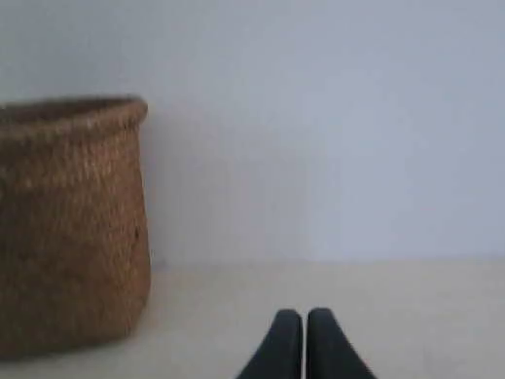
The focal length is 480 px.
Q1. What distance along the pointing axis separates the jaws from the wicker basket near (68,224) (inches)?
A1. The wicker basket near (68,224): 13.2 inches.

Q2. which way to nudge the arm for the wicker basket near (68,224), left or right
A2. That's left.

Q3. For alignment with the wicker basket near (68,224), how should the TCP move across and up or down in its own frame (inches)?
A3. It's 9.0 inches left and 4.1 inches down in the gripper's frame.

